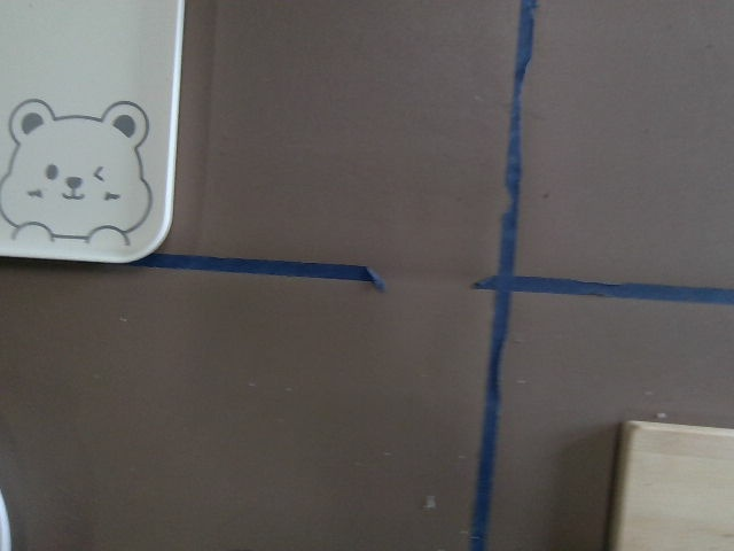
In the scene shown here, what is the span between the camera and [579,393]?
0.349 m

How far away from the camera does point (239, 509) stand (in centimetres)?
36.3

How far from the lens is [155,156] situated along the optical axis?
14.51 inches

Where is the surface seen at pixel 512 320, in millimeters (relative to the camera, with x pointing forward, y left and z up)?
(353, -96, -31)

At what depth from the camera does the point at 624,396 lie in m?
0.346

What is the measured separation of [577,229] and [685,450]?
15.5cm

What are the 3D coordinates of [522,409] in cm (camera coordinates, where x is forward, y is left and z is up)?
(35.1, -10.2, -9.0)

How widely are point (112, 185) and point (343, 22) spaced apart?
196 mm

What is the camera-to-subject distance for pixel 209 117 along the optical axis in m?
0.368

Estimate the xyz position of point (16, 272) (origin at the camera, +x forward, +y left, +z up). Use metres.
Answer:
(0.377, 0.251, 0.001)

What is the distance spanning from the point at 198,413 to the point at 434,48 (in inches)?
11.70

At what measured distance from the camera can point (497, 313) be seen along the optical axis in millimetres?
354

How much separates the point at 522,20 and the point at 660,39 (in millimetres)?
91

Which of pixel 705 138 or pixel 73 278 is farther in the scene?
pixel 73 278

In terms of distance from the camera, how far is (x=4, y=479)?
0.374 m

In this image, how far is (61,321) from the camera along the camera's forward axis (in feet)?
1.225

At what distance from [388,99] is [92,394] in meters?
0.290

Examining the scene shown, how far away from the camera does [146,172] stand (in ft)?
1.210

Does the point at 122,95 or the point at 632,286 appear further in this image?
the point at 122,95

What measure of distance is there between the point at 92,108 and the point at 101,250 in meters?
0.101
